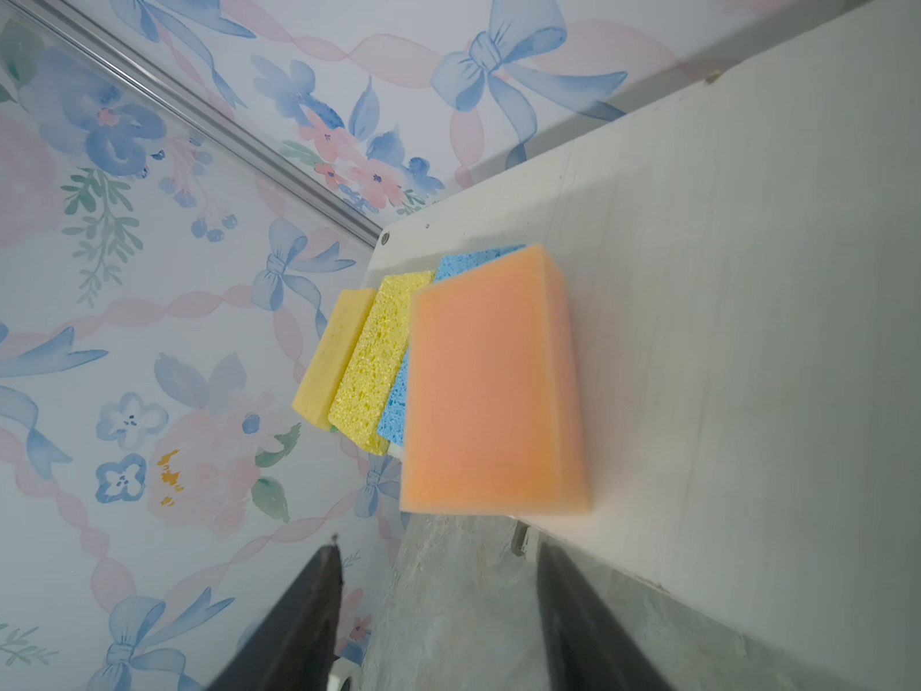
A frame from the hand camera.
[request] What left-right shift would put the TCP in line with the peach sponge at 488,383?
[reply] Looks like 2.2 cm to the right.
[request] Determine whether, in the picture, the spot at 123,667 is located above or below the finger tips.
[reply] The spot at 123,667 appears below the finger tips in the picture.
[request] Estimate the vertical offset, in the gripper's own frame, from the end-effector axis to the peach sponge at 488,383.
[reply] I'd say 0.2 cm up.
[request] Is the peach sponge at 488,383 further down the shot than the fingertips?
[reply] No.
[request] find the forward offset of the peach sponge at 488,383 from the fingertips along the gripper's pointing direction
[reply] The peach sponge at 488,383: 7.6 cm.
